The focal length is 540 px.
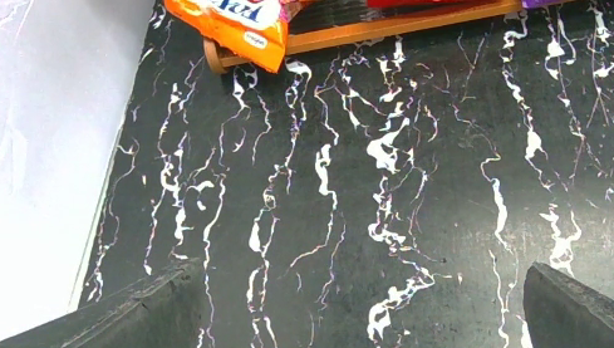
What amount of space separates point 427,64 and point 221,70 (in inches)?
7.93

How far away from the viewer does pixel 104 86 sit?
0.586 m

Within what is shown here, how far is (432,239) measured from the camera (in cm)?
41.0

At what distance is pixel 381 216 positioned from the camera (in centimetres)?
43.4

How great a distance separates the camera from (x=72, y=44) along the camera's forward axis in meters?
0.565

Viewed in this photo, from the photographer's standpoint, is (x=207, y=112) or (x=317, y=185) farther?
(x=207, y=112)

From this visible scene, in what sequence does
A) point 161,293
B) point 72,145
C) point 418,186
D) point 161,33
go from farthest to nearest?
1. point 161,33
2. point 72,145
3. point 418,186
4. point 161,293

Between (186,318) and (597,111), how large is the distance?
41.4 centimetres

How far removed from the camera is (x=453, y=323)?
1.214 feet

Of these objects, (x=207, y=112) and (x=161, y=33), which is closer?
(x=207, y=112)

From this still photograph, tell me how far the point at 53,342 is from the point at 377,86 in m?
0.447

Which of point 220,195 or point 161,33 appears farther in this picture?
point 161,33

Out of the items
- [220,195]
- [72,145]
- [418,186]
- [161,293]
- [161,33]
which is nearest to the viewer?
[161,293]

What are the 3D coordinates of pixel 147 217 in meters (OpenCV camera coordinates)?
(-0.138, 0.039, 0.494)

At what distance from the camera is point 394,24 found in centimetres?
51.6

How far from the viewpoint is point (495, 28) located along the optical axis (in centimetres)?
51.5

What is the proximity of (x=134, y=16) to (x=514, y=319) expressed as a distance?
524 millimetres

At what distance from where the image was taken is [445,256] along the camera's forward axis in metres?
0.400

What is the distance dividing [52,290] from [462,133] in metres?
0.368

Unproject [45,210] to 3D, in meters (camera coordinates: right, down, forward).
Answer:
(-0.223, 0.032, 0.494)

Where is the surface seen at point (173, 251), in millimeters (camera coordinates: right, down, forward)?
(-109, 66, 467)

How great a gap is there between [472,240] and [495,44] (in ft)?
0.680

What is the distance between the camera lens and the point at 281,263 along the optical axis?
43.4 cm
